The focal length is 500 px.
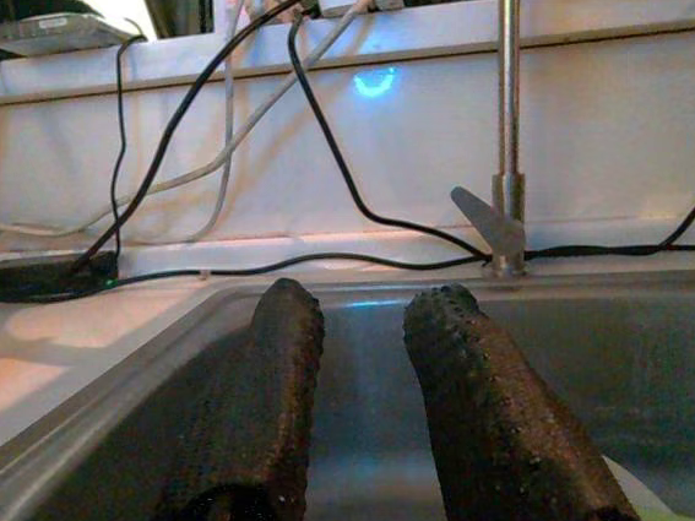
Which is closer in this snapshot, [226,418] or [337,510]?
[226,418]

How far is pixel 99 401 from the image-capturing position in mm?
255

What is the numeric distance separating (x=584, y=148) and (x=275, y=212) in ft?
0.982

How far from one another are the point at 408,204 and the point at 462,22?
163 millimetres

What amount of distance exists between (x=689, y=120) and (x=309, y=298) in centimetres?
48.0

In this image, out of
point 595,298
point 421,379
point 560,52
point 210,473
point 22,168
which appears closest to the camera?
point 210,473

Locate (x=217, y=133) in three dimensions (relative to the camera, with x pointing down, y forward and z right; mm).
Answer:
(-124, 477, -127)

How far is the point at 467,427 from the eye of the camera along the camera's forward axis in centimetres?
7.1

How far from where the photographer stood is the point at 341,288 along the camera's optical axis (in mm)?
435

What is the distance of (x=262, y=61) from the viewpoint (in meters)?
0.450

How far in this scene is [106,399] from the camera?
0.258 meters

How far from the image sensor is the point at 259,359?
2.82 inches

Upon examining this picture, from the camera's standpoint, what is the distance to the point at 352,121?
468 millimetres

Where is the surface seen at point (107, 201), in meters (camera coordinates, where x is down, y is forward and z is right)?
(-0.063, 0.518, -0.257)

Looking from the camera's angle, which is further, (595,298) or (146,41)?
(146,41)

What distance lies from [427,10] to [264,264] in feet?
0.914

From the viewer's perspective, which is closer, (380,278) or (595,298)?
(595,298)

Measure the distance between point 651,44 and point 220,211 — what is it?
42.1cm

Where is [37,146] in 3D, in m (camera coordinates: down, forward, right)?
(-0.123, 0.519, -0.334)

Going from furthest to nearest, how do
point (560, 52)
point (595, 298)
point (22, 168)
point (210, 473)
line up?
1. point (22, 168)
2. point (560, 52)
3. point (595, 298)
4. point (210, 473)

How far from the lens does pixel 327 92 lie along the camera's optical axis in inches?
18.26

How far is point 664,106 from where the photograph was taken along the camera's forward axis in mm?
441
